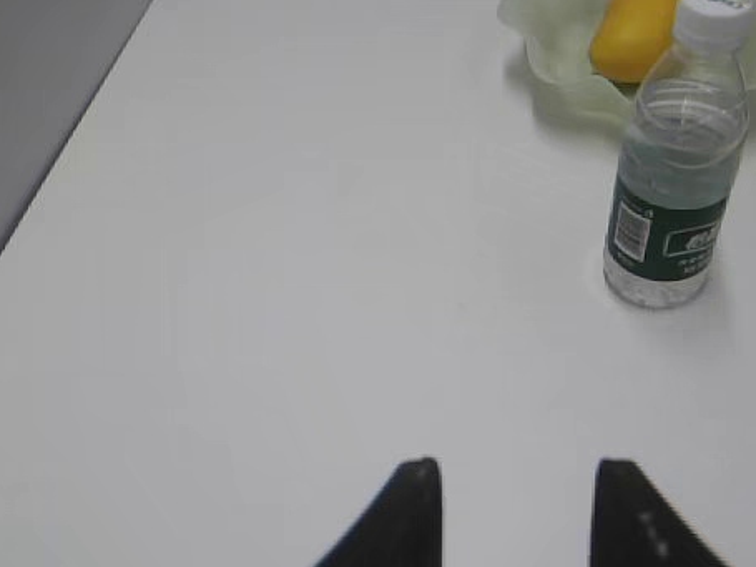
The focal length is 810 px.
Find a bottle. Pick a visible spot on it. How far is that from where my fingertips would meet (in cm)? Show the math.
Where the fingertips would meet: at (515, 541), depth ≈ 12.0 cm
Bottle: at (683, 142), depth ≈ 37.5 cm
Forward = object depth − fingertip depth = 37.5 − 12.0 = 25.5 cm
Right of the fingertips ≈ 8.3 cm
Down from the fingertips ≈ -10.8 cm
Distance = √(forward² + right² + down²) = √(25.5² + 8.3² + (-10.8)²) = 28.9 cm
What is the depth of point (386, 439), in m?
0.399
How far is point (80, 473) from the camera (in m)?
0.387
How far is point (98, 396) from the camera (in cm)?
41.6
